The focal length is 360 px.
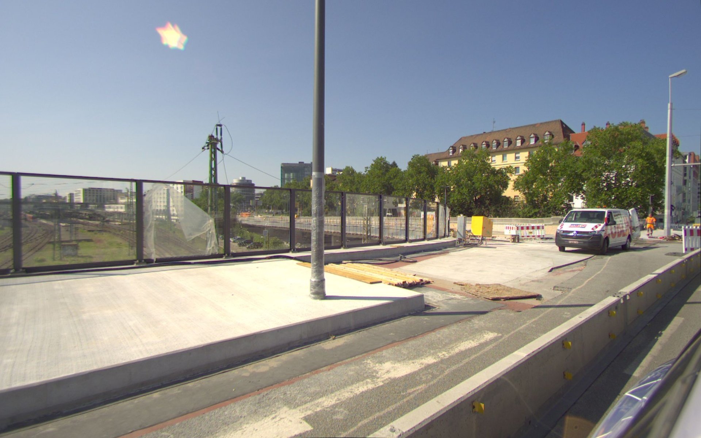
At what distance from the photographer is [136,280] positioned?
6.33m

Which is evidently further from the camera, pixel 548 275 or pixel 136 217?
pixel 548 275

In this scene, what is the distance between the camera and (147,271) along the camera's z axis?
721 centimetres

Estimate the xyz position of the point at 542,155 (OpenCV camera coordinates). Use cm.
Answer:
(3424, -993, 6303)

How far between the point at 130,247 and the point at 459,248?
12.7m

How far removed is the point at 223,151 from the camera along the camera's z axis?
19.7m

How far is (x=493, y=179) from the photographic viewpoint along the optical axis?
249ft

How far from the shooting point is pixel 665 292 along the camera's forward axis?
6247 mm

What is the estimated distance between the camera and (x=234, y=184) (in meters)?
9.44

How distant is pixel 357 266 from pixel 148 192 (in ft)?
17.0

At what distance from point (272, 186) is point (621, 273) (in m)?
9.51

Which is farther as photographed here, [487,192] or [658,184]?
[487,192]

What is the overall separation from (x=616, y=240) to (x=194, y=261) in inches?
676

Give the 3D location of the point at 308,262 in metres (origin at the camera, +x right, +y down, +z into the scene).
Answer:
(-0.90, 1.10, 8.72)

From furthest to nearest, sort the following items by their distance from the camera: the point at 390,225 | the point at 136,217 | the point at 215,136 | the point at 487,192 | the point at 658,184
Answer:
the point at 487,192 → the point at 658,184 → the point at 390,225 → the point at 215,136 → the point at 136,217

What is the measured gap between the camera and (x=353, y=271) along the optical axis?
859 centimetres

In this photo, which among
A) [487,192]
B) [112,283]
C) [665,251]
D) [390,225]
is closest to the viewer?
[112,283]

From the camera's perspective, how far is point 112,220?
7.69m

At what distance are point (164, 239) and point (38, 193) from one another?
241cm

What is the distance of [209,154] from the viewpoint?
20.3m

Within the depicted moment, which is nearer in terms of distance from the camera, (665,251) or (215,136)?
(665,251)

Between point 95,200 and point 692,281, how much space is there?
13.0 meters

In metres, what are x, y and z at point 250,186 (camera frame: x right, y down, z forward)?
(-2.58, -0.74, 9.78)
